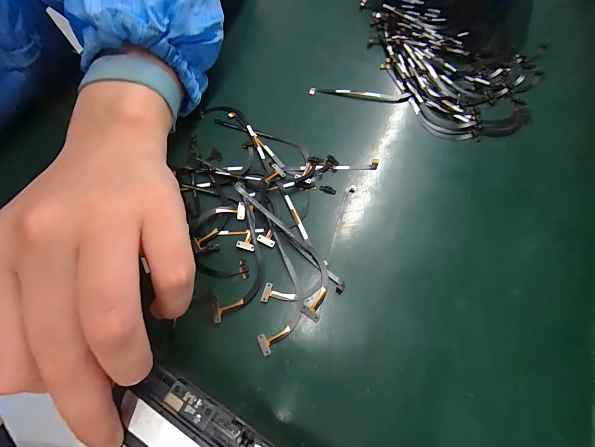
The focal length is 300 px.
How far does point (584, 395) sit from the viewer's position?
0.463 feet

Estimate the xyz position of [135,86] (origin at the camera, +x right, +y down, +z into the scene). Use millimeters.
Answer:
(-85, -72, 159)

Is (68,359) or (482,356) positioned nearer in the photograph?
(68,359)

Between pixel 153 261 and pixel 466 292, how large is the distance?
0.15 meters

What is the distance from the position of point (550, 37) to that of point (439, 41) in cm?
8.6

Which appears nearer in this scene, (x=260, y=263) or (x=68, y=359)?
(x=68, y=359)

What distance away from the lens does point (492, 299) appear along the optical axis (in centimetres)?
15.9

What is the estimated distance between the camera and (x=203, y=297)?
0.17 metres

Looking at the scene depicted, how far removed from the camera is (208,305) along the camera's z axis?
0.17m

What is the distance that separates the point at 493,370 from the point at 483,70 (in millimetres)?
203

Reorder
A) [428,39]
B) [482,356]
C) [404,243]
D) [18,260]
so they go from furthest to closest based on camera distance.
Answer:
[428,39], [404,243], [482,356], [18,260]

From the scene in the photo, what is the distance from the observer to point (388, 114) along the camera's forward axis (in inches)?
8.74

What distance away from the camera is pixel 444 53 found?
9.01 inches

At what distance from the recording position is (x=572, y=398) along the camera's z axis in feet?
0.46

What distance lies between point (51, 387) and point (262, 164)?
15.0 cm

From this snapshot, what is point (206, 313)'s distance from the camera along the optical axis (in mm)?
164

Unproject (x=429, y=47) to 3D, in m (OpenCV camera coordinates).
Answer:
(0.101, -0.135, 0.232)

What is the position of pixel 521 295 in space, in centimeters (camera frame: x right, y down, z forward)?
(11.8, 3.8, 16.0)

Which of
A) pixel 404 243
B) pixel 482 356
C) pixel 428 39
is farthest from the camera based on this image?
pixel 428 39

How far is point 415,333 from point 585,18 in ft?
1.02

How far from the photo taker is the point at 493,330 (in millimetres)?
153

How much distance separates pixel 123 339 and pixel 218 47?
186mm

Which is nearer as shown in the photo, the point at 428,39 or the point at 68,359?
the point at 68,359
